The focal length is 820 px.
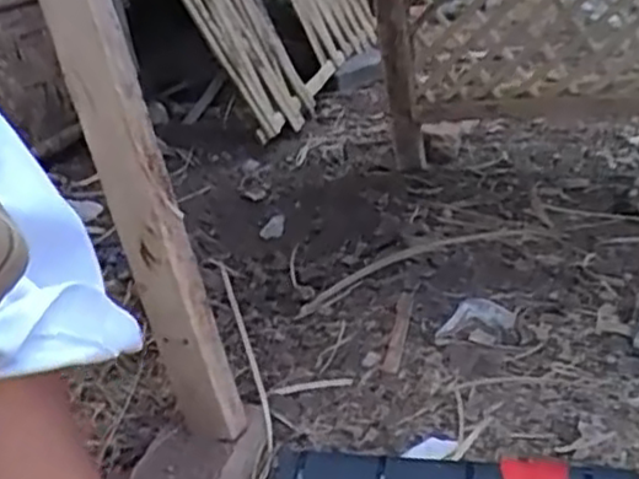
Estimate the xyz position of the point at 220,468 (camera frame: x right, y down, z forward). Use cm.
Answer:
(-8.2, 19.0, 68.6)

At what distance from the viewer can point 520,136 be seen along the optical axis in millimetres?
1471

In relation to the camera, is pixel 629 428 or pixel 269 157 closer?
pixel 629 428

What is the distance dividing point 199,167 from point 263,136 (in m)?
0.142

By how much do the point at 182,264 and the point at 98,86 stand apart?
15.4cm

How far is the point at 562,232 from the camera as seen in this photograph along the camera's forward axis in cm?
109.6

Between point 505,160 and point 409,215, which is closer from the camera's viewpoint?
point 409,215

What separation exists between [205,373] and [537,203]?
0.665m

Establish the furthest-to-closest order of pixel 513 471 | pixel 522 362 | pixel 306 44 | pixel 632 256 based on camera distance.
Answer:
1. pixel 306 44
2. pixel 632 256
3. pixel 522 362
4. pixel 513 471

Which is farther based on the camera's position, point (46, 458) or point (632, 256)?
point (632, 256)

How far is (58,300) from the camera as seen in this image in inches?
10.27

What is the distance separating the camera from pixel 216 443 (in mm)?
718

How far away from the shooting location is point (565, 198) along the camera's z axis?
48.06 inches

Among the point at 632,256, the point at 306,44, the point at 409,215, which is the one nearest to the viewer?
the point at 632,256

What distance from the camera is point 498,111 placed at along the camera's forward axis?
51.74 inches

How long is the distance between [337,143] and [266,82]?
181 mm

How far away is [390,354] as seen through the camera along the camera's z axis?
89.2cm

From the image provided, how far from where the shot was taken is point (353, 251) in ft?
3.594

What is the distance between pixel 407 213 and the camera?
3.891ft

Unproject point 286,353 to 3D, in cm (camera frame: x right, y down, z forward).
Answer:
(-3.6, 12.7, 91.8)

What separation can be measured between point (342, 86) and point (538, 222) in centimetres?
77.2

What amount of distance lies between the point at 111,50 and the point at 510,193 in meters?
0.781

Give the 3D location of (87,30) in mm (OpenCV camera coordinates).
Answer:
(-170, -154, 610)
